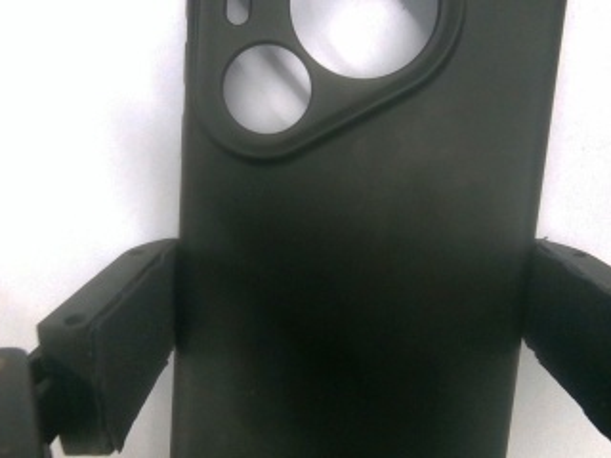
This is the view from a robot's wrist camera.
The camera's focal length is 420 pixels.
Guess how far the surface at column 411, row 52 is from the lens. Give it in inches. Roughly 3.8 inches.
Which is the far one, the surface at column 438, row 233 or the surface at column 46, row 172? The surface at column 46, row 172.
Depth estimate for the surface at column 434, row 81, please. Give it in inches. Roughly 3.0 inches.
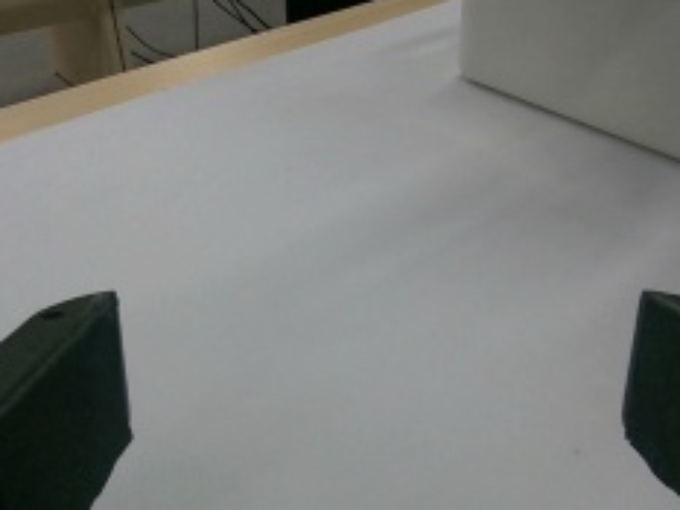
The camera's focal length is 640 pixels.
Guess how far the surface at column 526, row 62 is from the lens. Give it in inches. Roughly 16.8 inches.
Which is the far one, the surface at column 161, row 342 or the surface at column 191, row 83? The surface at column 191, row 83.
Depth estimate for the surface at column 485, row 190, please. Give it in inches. Roughly 14.3 inches.
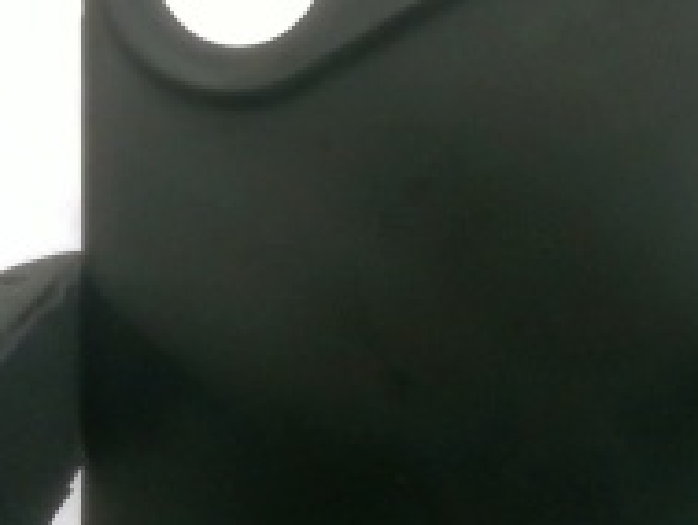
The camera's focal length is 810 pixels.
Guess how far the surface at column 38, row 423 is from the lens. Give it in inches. Roughly 2.9 inches.
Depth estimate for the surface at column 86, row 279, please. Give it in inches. Roughly 3.2 inches.
